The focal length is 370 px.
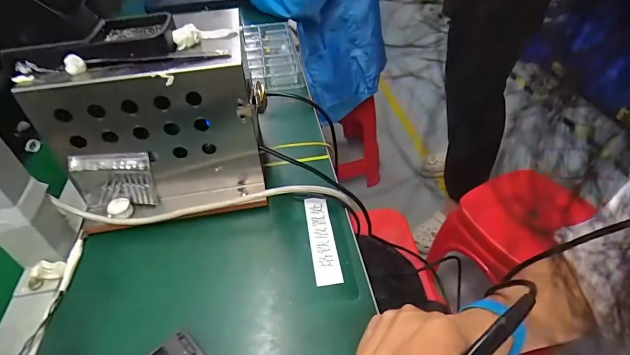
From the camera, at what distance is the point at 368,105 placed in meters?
1.218

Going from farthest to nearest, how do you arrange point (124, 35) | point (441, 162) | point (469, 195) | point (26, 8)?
point (441, 162)
point (469, 195)
point (124, 35)
point (26, 8)

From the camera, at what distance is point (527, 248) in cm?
75.2

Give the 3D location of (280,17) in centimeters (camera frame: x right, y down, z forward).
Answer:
(-7.6, -35.6, 82.2)

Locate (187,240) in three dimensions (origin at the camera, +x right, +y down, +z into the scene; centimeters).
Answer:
(-13.7, 6.7, 39.5)

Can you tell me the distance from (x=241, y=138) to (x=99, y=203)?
0.193 metres

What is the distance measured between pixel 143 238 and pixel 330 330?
224 millimetres

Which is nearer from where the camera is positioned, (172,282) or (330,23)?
(172,282)

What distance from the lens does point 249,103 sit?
1.188 feet

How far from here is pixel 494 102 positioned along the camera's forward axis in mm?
1283

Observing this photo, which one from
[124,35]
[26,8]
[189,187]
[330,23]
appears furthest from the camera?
[330,23]

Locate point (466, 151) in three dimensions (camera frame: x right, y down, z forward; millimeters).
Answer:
(582, -98, 1415)

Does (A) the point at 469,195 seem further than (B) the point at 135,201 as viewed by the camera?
Yes

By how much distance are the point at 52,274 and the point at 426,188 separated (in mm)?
1337

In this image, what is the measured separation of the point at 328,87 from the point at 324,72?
1.91 inches

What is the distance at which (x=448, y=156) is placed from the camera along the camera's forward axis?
1366 mm

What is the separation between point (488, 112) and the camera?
1306 mm

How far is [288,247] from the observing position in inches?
15.47

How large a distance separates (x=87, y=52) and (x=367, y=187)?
4.061ft

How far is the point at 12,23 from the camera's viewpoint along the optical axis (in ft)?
1.066

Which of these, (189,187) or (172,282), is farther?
(189,187)

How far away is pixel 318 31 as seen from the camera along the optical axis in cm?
94.1
